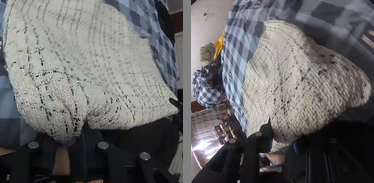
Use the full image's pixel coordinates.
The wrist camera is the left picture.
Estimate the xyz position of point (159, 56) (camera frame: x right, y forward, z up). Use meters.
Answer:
(0.371, 0.667, 0.177)

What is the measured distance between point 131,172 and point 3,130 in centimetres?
22.5

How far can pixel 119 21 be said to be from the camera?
0.26m

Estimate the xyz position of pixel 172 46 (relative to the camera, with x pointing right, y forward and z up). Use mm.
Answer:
(652, 907, 329)

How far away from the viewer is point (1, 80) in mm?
204

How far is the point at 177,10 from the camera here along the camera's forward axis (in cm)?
234.2

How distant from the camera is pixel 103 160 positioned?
0.07m

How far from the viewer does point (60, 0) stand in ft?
0.55

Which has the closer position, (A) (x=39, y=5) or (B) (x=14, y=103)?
(A) (x=39, y=5)

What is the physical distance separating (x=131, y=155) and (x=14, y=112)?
0.22m

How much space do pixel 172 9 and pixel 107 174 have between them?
3.54 m

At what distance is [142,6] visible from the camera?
24.68 inches

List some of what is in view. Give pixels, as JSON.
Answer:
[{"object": "cream black-flecked knitted cloth", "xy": [78, 61]}]

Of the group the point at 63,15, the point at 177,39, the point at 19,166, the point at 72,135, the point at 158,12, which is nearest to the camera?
the point at 19,166

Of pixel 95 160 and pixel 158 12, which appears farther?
pixel 158 12

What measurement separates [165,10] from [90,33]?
3.334 ft

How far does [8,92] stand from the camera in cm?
21.3

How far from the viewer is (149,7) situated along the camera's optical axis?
2.289 ft
